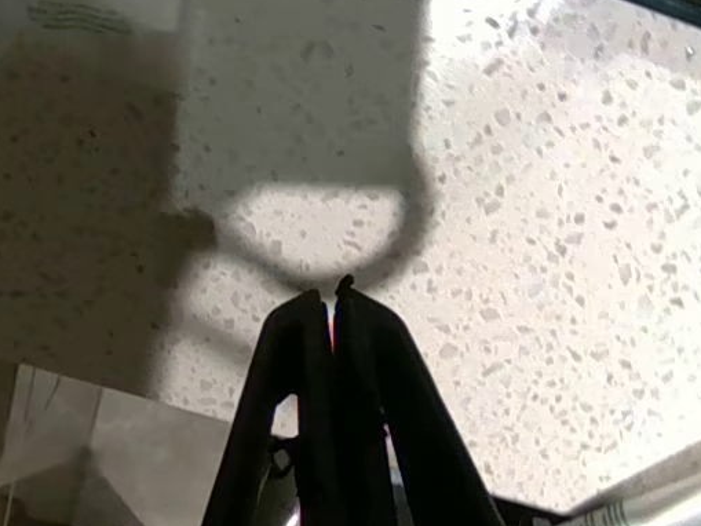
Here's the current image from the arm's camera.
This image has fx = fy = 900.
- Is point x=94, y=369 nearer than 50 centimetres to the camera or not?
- yes
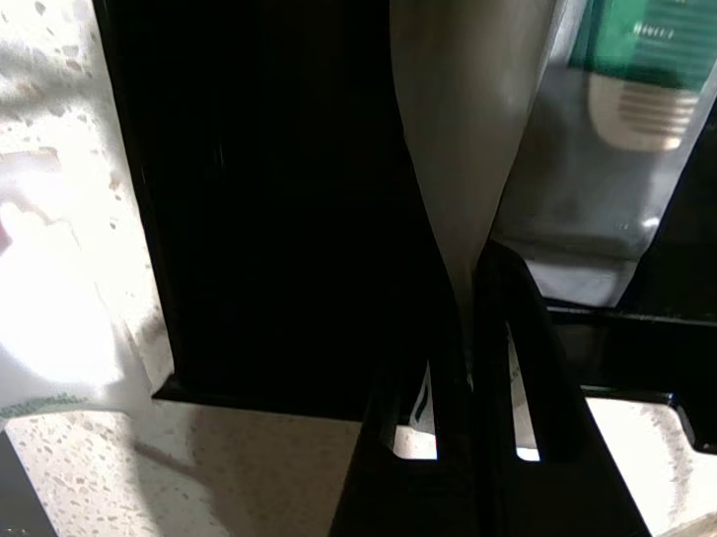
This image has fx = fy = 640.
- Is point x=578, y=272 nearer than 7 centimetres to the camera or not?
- no
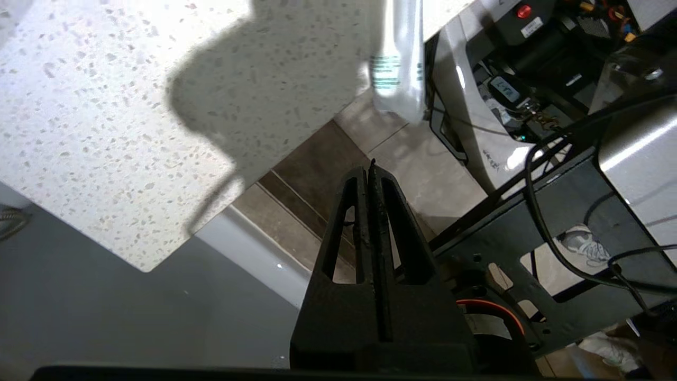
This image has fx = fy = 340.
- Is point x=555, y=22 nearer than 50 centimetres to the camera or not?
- no
